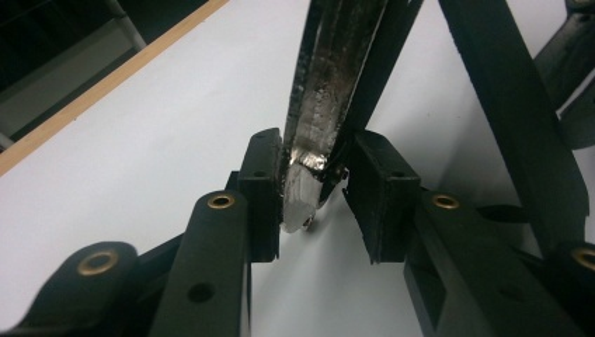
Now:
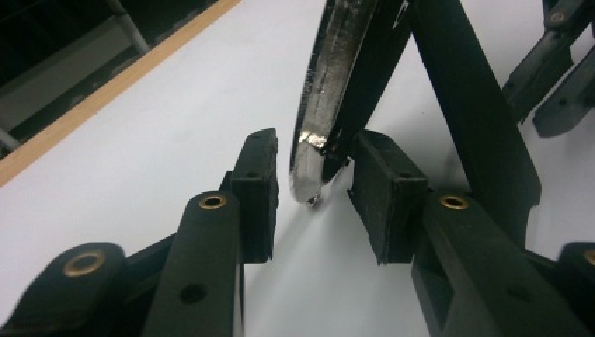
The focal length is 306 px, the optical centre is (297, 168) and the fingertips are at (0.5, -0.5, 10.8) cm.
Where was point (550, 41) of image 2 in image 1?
[576, 25]
